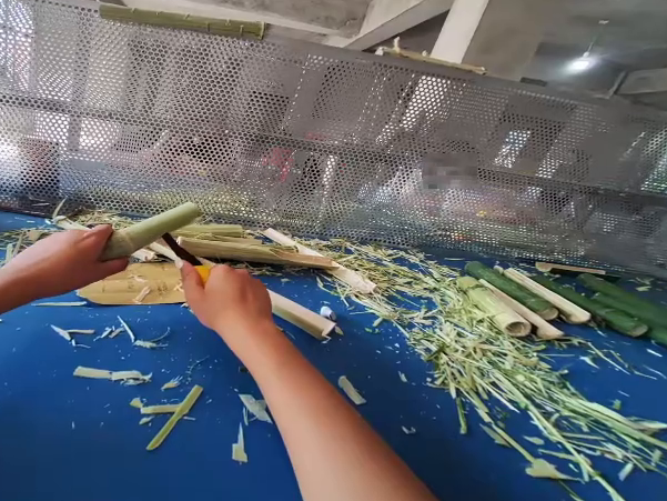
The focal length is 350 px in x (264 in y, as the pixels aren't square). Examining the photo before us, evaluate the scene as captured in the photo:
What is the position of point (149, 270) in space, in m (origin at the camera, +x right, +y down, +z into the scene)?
(-0.257, 0.044, 0.472)

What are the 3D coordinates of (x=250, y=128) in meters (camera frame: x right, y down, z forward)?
(-0.200, -0.410, 0.831)

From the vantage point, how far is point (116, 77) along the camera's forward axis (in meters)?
0.513

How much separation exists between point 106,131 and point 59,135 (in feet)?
0.298

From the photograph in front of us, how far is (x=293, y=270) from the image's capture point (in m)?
0.622

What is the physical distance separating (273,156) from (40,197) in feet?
2.002

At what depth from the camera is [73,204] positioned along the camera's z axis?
611 mm

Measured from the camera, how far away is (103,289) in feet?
1.288

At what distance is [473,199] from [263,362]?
155.9cm

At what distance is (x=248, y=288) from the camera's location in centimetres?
36.0

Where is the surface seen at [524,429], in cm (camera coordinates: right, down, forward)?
(15.8, 20.4, 42.2)

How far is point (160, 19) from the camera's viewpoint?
1.554 feet

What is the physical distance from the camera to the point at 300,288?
1.847ft

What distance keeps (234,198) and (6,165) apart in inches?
20.36

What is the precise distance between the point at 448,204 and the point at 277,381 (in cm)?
139.3

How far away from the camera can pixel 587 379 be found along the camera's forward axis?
22.24 inches

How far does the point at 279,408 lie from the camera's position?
288 mm
